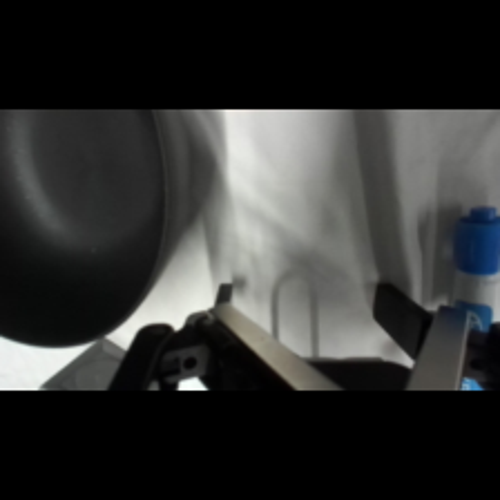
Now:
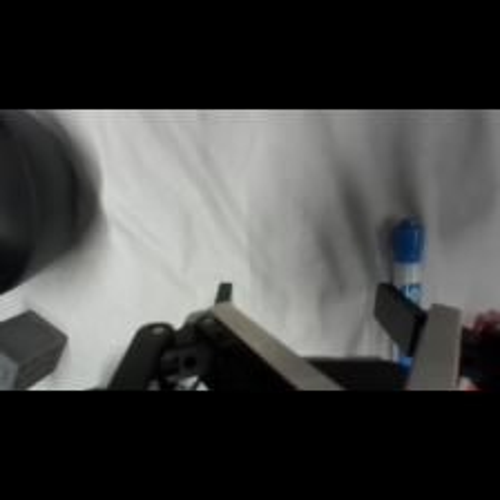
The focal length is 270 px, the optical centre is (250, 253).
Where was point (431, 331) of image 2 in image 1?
on the gripper
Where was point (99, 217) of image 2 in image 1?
[215, 200]
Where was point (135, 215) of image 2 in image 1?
[281, 192]
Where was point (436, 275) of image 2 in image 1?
out of view
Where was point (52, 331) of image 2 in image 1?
hidden
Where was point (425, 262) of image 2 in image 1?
out of view
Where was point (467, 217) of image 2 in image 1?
out of view
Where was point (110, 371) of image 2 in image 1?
hidden
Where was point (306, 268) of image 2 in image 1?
out of view
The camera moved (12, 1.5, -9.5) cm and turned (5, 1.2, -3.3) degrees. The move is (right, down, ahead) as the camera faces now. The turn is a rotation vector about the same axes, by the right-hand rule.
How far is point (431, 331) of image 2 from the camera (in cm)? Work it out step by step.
Same point in image 1: it moves with the camera, so can't triangulate
Depth by eye: about 9.4 cm
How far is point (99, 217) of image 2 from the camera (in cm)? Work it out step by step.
Same point in image 1: (215, 200)
Lens distortion: small
Corrected for the turn = (215, 200) rotated by (-5, -1.2, 3.3) degrees = (212, 222)
Disparity in x = 212 - 99 = 113 px
Pixels from centre = 212 - 250 = -38 px
Depth = (focal length * move right - pixels from centre * move ahead) / disparity = (270 * 12 - (-38) * (-9.5)) / 113 = (3240 - 361) / 113 = 2879 / 113 = 25.5 cm
